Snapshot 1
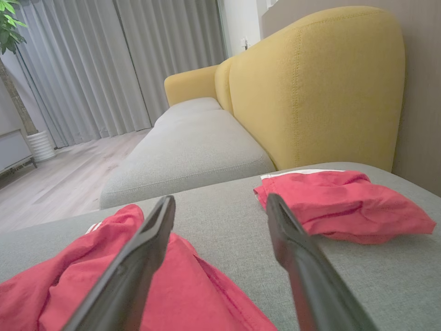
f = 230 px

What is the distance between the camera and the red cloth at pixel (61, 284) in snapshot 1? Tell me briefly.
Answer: 21.4 centimetres, roughly.
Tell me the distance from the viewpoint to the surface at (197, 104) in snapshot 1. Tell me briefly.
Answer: 226.3 centimetres, roughly.
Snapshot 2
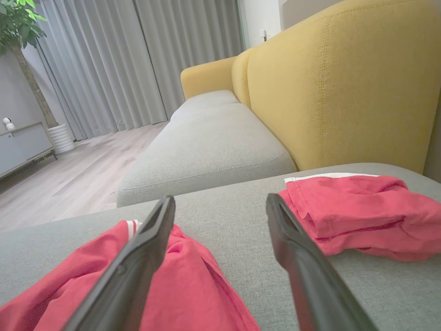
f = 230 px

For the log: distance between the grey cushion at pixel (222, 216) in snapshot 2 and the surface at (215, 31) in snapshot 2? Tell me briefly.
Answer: Somewhere around 369.9 centimetres.
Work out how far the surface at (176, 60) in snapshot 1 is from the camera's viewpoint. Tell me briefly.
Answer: Roughly 355.8 centimetres.
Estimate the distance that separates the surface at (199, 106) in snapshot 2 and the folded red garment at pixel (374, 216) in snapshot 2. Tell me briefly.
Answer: I get 171.4 centimetres.
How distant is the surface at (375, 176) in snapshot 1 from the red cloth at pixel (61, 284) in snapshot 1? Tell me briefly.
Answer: About 51.9 centimetres.
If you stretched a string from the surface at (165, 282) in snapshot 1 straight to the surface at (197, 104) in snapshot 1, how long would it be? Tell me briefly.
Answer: Around 217.5 centimetres, point to point.
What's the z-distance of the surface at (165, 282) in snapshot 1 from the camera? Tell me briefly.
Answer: Looks like 21.4 centimetres.
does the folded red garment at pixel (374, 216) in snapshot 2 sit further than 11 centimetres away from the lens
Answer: yes
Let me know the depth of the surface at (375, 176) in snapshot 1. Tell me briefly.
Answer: It's roughly 43.2 centimetres from the lens.
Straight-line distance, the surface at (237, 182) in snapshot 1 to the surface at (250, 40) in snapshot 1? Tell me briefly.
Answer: I get 191.0 centimetres.
